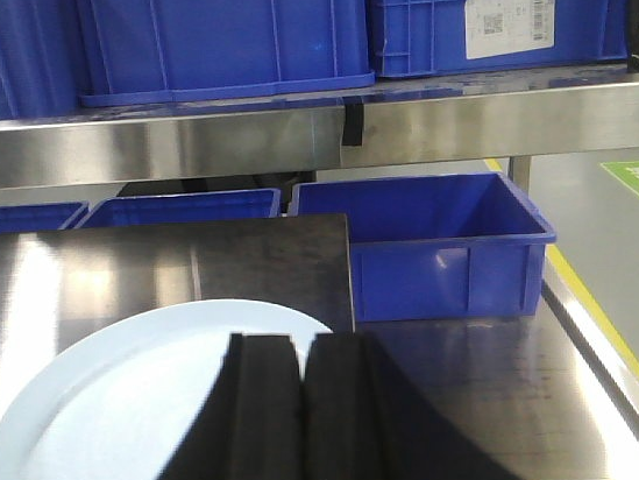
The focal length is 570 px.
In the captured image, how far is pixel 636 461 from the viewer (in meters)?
0.751

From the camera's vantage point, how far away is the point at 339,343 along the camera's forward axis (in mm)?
112

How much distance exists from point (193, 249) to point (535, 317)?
73.1 cm

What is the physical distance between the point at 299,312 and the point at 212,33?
0.425 m

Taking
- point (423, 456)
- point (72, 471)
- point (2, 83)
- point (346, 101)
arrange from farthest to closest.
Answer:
point (2, 83) → point (346, 101) → point (72, 471) → point (423, 456)

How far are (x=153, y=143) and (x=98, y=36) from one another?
225 mm

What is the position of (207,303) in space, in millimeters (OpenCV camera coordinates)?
(-72, 41, 373)

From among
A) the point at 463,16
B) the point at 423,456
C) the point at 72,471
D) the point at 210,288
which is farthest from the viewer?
the point at 463,16

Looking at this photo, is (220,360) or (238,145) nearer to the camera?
(220,360)

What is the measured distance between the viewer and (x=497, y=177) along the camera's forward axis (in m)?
1.183

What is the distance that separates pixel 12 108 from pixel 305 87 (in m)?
0.315

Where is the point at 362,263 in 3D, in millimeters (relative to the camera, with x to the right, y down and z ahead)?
(75, 41, 1009)

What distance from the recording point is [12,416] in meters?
0.288

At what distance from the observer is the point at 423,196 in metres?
1.198

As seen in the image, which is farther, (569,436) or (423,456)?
(569,436)

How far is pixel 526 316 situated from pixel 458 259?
168mm

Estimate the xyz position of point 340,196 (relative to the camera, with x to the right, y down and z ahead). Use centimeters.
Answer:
(4.4, -9.2, 119.8)

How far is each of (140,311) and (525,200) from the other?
0.846m

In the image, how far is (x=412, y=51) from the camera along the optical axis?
0.669 meters

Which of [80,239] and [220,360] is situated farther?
[80,239]

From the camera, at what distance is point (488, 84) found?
566 mm

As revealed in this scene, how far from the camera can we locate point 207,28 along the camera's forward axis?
25.56 inches

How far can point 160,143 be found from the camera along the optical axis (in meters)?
0.517
